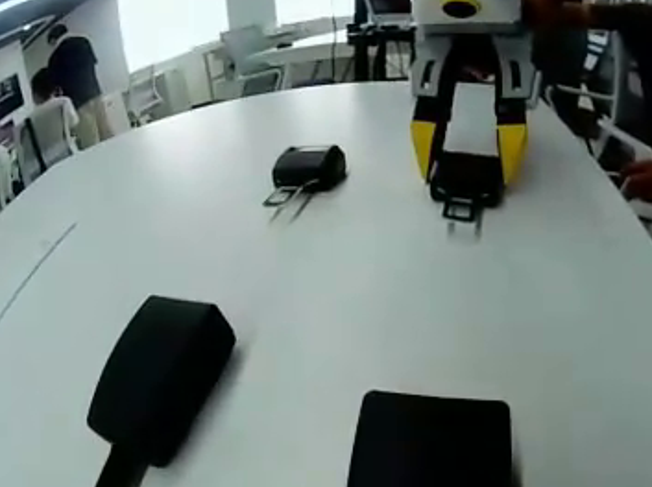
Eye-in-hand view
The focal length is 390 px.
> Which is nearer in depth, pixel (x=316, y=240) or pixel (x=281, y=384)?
pixel (x=281, y=384)
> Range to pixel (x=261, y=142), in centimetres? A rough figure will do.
44
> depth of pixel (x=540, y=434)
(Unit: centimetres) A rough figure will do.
12
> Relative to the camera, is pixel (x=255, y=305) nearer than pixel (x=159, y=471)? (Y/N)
N.
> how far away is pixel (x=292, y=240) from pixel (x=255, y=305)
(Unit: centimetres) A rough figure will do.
6
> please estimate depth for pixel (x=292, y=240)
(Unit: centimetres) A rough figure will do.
25
